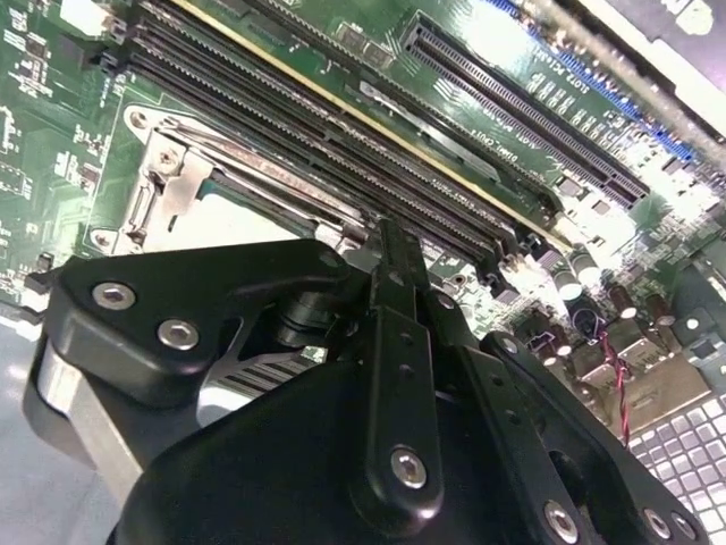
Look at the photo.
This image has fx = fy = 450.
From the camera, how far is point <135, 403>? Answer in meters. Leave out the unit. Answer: 0.068
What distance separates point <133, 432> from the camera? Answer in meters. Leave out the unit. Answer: 0.064
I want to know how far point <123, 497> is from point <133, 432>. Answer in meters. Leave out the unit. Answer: 0.010
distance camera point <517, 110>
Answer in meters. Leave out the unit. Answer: 0.127
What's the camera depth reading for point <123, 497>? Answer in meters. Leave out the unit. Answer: 0.064
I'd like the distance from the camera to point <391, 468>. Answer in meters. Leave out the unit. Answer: 0.061
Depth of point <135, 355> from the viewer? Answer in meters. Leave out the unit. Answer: 0.064
